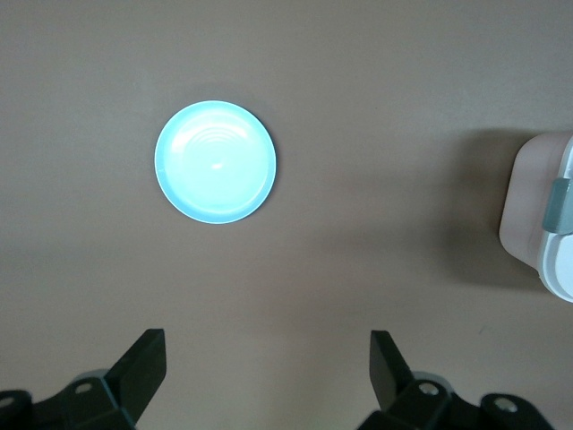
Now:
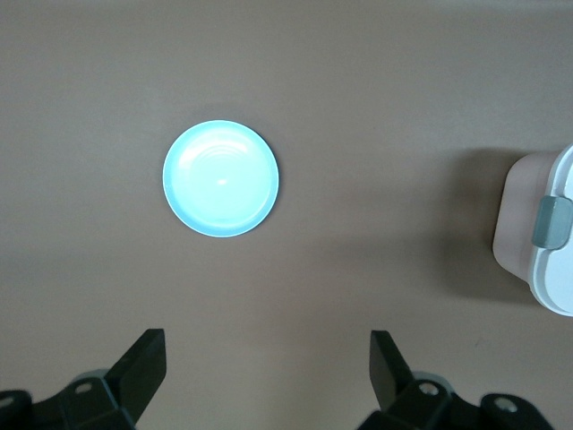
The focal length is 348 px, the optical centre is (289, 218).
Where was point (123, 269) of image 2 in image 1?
[116, 257]
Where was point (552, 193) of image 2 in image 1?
[566, 175]
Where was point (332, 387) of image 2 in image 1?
[332, 376]
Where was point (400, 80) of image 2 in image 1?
[404, 56]
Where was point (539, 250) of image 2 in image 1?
[550, 235]
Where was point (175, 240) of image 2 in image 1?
[170, 227]
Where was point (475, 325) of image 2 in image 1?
[480, 313]
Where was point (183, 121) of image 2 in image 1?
[175, 102]
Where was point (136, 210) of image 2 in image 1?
[128, 196]
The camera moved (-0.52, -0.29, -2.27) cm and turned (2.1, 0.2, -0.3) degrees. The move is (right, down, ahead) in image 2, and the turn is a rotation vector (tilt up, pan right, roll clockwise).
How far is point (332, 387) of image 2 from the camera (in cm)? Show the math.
Match in image 1: (332, 376)
Lens distortion: small
With the camera's turn undone = (332, 376) rotated by (-2.1, -0.2, 0.3) degrees = (331, 392)
Shift in y = 392 - 387 = 5 px, too small to triangulate
Depth ≈ 62.5 cm
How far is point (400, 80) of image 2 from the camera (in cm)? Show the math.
Match in image 1: (404, 56)
Lens distortion: small
With the camera's turn undone = (404, 56) rotated by (-2.1, -0.2, 0.3) degrees = (402, 72)
Shift in y = 72 - 80 = -8 px, too small to triangulate
Depth ≈ 54.7 cm
